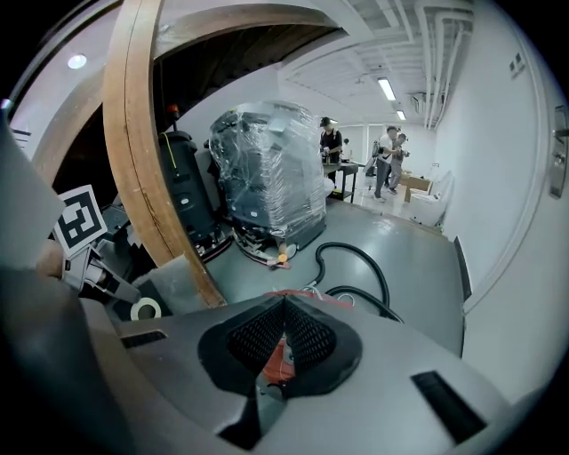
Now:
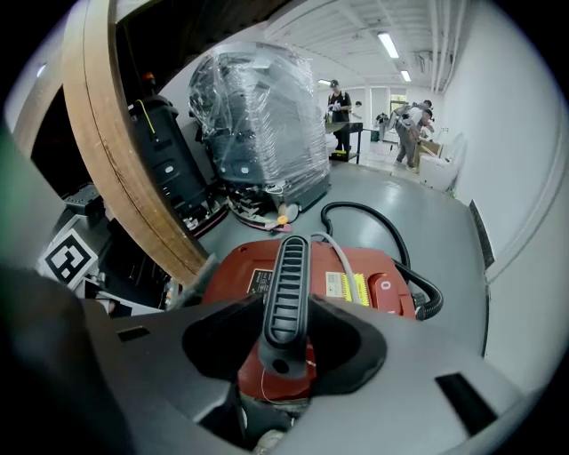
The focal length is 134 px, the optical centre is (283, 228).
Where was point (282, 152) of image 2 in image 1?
[287, 203]
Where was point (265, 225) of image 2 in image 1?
[267, 261]
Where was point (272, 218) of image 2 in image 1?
[273, 255]
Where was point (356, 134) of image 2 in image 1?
[351, 175]
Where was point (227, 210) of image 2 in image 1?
[231, 240]
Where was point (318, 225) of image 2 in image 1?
[313, 263]
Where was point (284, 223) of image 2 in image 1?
[283, 261]
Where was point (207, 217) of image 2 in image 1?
[213, 246]
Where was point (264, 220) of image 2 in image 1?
[266, 257]
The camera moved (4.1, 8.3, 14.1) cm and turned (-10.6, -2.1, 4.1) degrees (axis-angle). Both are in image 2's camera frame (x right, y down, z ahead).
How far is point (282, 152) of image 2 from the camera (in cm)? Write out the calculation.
Match in image 1: (287, 203)
Lens distortion: too large to triangulate
Depth by eye ≈ 63.3 cm
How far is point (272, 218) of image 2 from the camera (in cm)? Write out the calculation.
Match in image 1: (273, 255)
Lens distortion: small
Corrected for the turn = (273, 255) rotated by (10.6, 2.1, -4.1) degrees = (279, 230)
Shift in y = 230 - 218 = 12 px
Pixels from centre = 230 - 228 = 2 px
Depth = (focal length × move down - pixels from centre × move ahead) / shift = (134 × 8.3 - 2 × 14.1) / 12 = (1112.2 - 28.2) / 12 = 1084 / 12 = 90.3 cm
